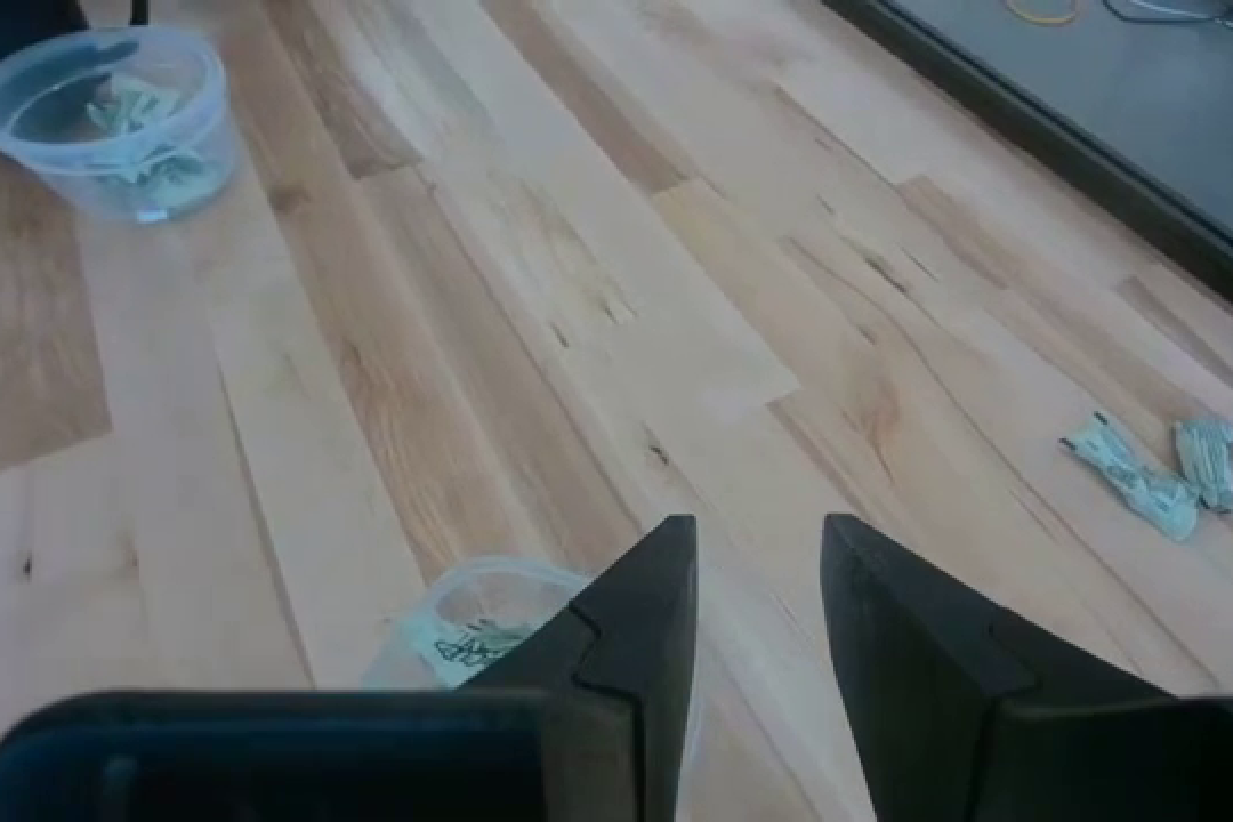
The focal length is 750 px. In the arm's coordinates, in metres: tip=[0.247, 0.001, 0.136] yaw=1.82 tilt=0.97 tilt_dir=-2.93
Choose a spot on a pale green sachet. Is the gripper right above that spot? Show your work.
Pale green sachet: at (1156, 494)
Where the gripper would land: (695, 757)
Gap right in the image ≈ 0.191 m
Gap up in the image ≈ 0.101 m
Image right, in the arm's axes = (cos(yaw), sin(yaw)) = (cos(1.82), sin(1.82)) = (-0.247, 0.969)
Image up, in the arm's axes = (-sin(yaw), cos(yaw)) = (-0.969, -0.247)
Move = gap right × image right + gap up × image up = 0.191 × (-0.247, 0.969) + 0.101 × (-0.969, -0.247) = (-0.145, 0.160) m
Goal = tip + move = (0.247, 0.001) + (-0.145, 0.160) = (0.102, 0.161) m
Length of the move = √((-0.145)² + 0.160²) = 0.216 m
Lined up (within 0.02 m)? 0.216 ≥ 0.02, so no
